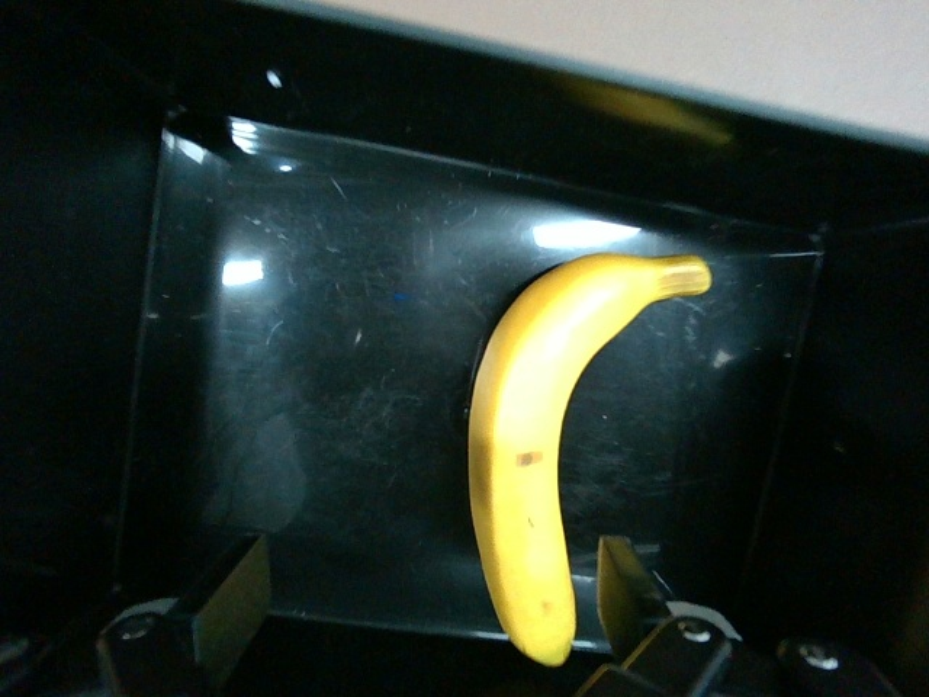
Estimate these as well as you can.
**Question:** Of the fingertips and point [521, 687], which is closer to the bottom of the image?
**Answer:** point [521, 687]

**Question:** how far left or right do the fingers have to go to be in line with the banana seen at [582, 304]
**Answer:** right by 2.1 inches

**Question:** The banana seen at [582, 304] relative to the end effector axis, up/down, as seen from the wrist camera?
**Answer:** up by 3.0 inches

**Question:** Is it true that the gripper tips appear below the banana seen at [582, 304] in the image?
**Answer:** yes

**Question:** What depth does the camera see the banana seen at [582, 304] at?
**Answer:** approximately 8.7 inches

